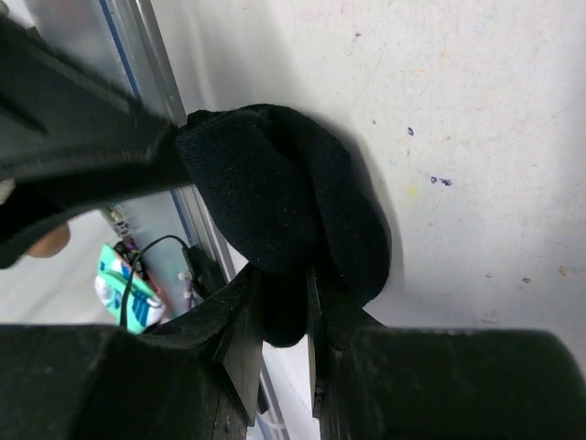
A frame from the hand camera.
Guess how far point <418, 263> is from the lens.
11.9 centimeters
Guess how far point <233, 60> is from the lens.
15.8 centimeters
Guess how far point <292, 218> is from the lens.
12.0 centimeters
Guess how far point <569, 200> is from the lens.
7.5 centimeters
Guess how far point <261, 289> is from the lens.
12.6 centimeters
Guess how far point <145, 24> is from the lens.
21.5 centimeters
